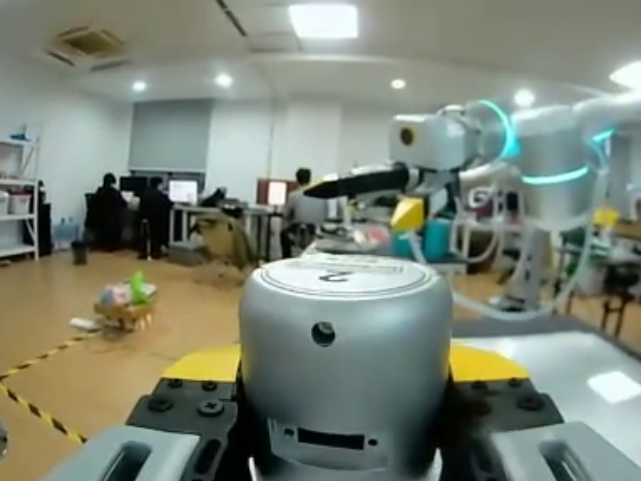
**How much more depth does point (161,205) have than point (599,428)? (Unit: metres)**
The depth of point (161,205) exceeds that of point (599,428) by 4.42 meters.

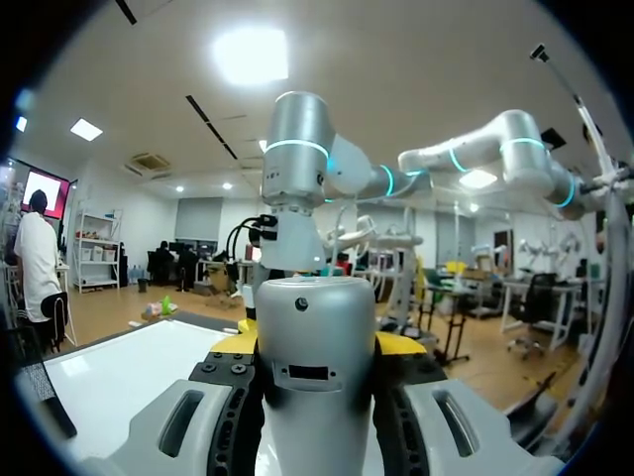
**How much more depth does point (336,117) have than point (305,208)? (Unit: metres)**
The depth of point (336,117) exceeds that of point (305,208) by 1.92 meters.

